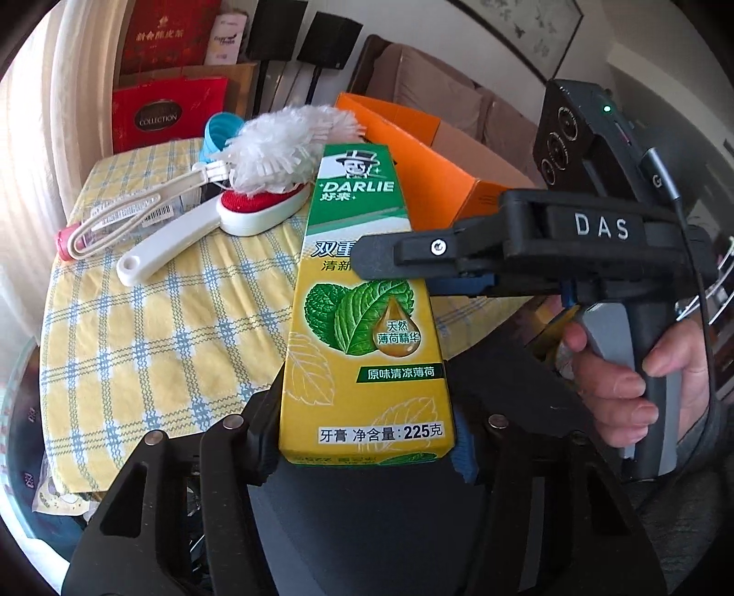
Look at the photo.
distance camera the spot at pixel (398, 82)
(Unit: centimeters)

It's 88.4 centimeters away.

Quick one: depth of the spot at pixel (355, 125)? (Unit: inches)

10.5 inches.

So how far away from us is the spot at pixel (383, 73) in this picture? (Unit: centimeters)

It's roughly 90.7 centimeters from the lens.

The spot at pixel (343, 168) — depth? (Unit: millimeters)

Approximately 168 millimeters.

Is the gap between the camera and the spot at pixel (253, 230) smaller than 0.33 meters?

yes

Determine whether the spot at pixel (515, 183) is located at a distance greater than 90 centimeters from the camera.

no

